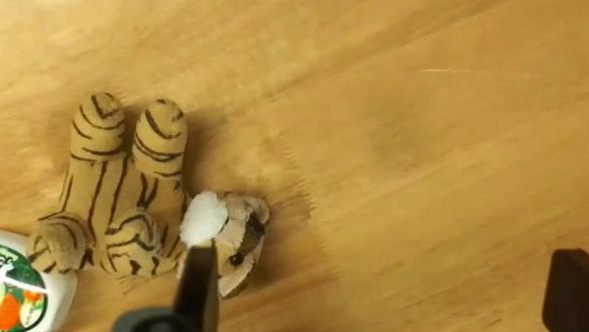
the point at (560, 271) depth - 15.6 cm
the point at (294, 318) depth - 39.7 cm
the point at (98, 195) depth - 33.2 cm
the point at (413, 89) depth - 38.8 cm
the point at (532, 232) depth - 40.3 cm
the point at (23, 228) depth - 37.8 cm
